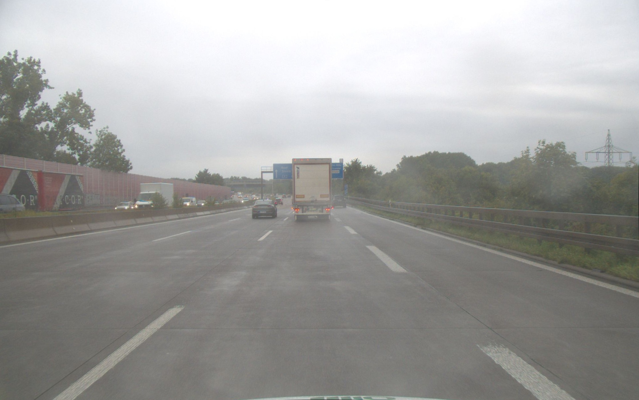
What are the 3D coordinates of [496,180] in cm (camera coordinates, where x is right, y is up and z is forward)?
(2271, 211, 7120)

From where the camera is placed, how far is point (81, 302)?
26.0 feet

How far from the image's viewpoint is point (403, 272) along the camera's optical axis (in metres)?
11.0

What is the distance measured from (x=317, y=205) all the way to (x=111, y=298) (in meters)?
26.1

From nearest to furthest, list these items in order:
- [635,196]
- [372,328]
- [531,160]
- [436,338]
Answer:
[436,338] < [372,328] < [635,196] < [531,160]

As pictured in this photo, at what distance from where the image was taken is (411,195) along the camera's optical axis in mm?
59650

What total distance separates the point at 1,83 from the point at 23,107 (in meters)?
4.04

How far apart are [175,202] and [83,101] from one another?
4354cm

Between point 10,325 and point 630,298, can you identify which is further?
point 630,298

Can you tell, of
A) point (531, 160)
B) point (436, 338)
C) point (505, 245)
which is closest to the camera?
point (436, 338)

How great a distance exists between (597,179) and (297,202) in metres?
17.1

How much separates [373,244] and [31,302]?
11412 millimetres

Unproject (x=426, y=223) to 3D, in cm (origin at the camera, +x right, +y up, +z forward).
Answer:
(511, -129, 2709)

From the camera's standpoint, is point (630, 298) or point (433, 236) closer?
point (630, 298)

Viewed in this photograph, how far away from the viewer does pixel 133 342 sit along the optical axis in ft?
19.1

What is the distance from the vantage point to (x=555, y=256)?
1295 cm

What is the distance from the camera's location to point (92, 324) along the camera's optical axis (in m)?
6.59

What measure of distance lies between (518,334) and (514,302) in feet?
6.24

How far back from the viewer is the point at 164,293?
28.5ft

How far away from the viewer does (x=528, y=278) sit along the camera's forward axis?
401 inches

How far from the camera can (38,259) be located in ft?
44.6

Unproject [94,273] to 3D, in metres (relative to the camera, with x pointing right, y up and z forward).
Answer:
(-4.71, -1.49, 10.97)
